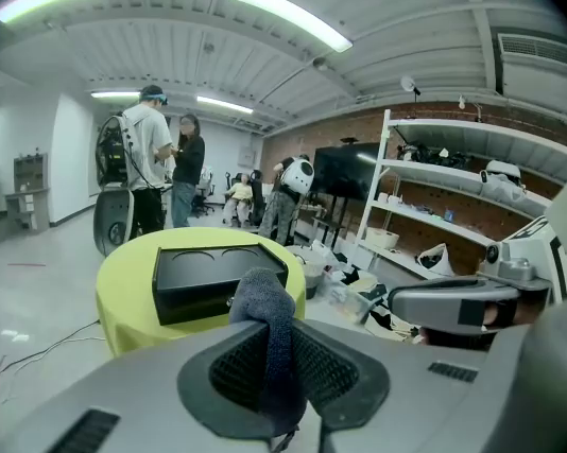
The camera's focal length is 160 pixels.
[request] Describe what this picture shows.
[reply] A gripper holds a dark grey cloth in front of a round table with a black box on it, in a workshop-like room with several people and a cluttered set of shelves in the background.
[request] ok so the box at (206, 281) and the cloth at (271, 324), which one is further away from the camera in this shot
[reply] The box is farther.
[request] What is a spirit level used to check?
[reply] It checks whether a surface is perfectly horizontal or vertical.
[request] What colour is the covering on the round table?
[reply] Yellow-green
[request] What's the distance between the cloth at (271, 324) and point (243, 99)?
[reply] Somewhere around 460.5 cm.
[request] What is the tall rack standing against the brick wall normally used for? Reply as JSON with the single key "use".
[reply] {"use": "storing things on shelves"}
